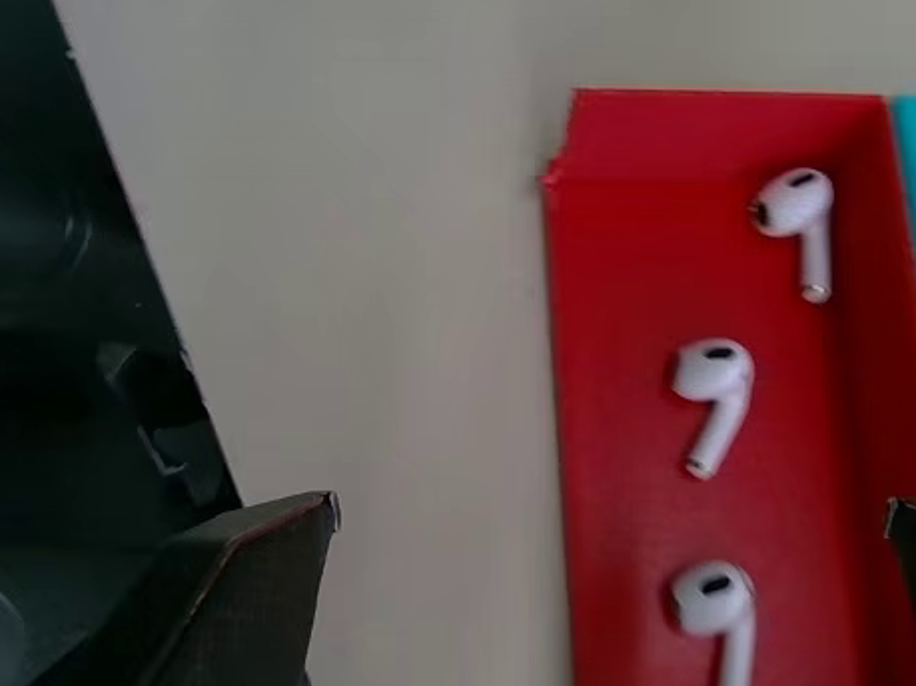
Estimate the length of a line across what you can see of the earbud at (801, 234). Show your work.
Actual size ~ 2.1 cm
Edges: (766, 233), (829, 236)
Size in pixels = sqrt((829 - 766)**2 + (236 - 233)**2) = 63 px
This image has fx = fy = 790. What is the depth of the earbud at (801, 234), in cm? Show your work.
Depth = focal length * actual size / size in pixels = 790 * 2.1 / 63 = 26.3 cm
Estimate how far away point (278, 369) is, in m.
0.224
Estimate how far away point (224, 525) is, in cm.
8.2
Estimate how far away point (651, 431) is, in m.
0.231
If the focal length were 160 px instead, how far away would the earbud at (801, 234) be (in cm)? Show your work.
Depth = focal length * actual size / size in pixels = 160 * 2.1 / 63 = 5.3 cm
